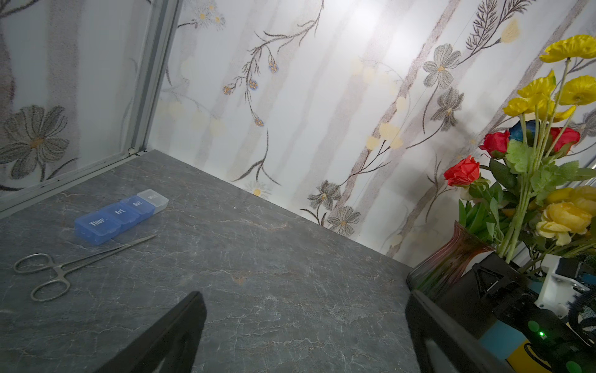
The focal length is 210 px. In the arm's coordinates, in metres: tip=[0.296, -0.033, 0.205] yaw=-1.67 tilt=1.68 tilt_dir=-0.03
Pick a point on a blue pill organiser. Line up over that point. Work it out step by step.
Blue pill organiser: pixel (102, 224)
Where the gripper would land: below the image
Error right in the image ~ -0.197 m
Error up in the image ~ 0.159 m
Image right, in the arm's axes = (cos(yaw), sin(yaw)) = (cos(-1.67), sin(-1.67)) = (-0.099, -0.995)
Image up, in the arm's axes = (-sin(yaw), cos(yaw)) = (0.995, -0.099)
Move = error right * image right + error up * image up = -0.197 * (-0.099, -0.995) + 0.159 * (0.995, -0.099) = (0.178, 0.180) m
Target = tip + move = (0.296, -0.033) + (0.178, 0.180) = (0.474, 0.147) m
Distance to move = sqrt(0.178**2 + 0.180**2) = 0.253 m
Lined up before moving (within 0.02 m)? 0.253 >= 0.02, so no
